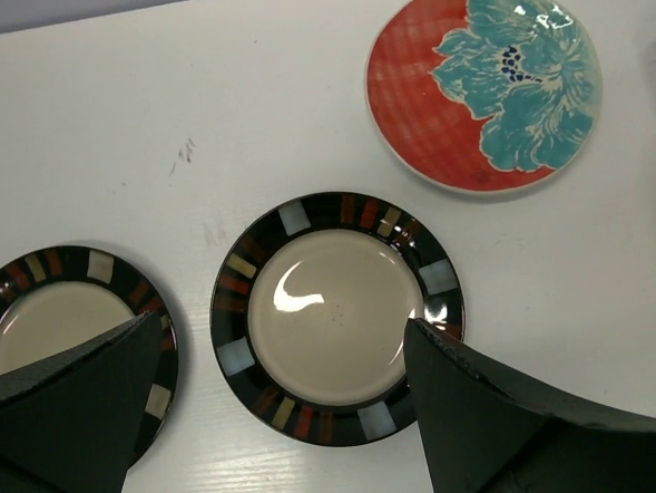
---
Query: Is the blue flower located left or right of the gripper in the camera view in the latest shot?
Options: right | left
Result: right
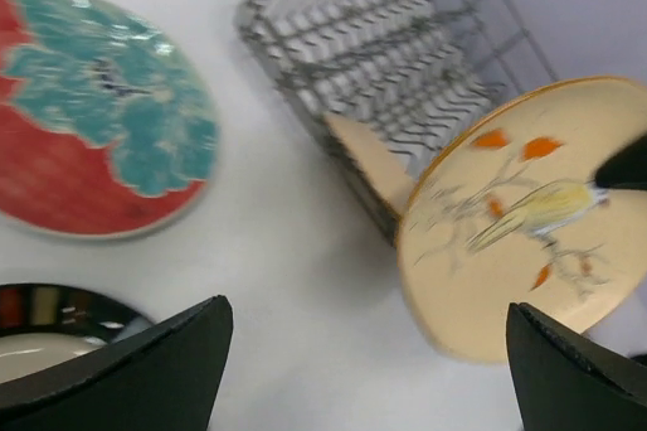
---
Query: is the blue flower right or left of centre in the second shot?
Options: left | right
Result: left
